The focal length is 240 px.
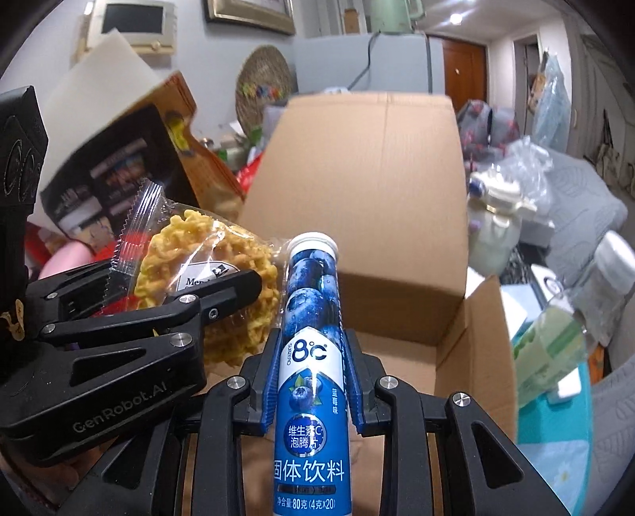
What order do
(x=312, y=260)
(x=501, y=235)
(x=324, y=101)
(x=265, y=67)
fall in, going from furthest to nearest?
1. (x=265, y=67)
2. (x=324, y=101)
3. (x=501, y=235)
4. (x=312, y=260)

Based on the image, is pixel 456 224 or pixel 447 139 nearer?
pixel 456 224

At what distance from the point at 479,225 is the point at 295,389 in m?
0.289

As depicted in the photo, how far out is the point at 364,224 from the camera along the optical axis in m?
0.210

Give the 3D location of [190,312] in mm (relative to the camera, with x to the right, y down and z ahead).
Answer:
(-47, 16, 85)

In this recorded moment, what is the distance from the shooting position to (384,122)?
234 mm

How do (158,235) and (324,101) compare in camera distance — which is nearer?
(158,235)

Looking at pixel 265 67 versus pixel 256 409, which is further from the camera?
pixel 265 67

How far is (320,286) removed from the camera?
0.378 ft

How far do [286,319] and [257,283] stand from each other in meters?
0.031

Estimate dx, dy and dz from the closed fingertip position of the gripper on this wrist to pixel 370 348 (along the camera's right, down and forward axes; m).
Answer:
(0.059, 0.044, 0.110)

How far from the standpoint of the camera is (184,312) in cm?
8.2

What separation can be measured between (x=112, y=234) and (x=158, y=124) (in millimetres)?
144

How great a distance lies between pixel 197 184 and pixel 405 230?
0.725ft

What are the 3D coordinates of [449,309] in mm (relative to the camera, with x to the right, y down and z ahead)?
(120, 34, 188)

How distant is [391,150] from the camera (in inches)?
8.70

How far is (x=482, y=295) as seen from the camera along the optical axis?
14.8 centimetres

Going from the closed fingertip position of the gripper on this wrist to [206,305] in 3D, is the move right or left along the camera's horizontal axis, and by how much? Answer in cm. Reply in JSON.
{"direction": "left", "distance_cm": 4.7}

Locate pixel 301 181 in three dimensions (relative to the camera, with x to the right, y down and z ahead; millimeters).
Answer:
(-11, -92, 239)

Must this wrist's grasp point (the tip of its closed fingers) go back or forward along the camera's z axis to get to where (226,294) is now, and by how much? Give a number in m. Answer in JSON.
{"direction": "back", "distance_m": 0.019}

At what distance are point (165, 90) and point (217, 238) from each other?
19.3 cm

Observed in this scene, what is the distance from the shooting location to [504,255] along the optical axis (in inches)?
10.07

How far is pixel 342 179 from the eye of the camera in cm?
22.7

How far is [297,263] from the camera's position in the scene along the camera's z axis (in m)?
0.125

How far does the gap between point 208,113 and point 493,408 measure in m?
0.707

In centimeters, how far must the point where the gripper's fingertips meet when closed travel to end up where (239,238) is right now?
6.9

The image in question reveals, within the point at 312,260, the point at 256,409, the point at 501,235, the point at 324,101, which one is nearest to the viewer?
the point at 256,409
